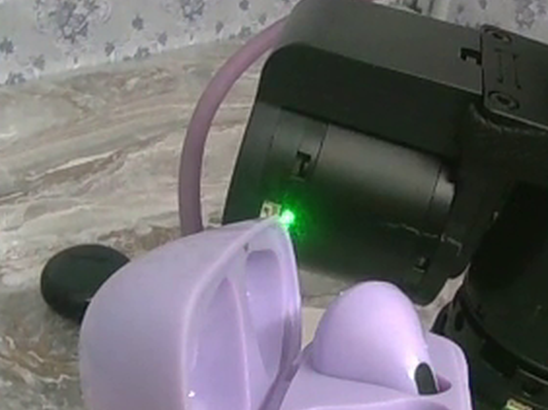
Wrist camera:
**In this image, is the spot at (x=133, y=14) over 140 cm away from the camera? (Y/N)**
N

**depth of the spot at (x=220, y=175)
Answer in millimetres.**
534 mm

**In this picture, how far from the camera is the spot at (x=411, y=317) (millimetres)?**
87 mm

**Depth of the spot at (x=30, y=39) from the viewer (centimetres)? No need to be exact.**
63 cm

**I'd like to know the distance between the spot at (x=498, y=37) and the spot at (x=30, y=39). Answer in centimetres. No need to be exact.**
50 cm

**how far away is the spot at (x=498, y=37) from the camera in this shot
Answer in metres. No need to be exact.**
0.20 m

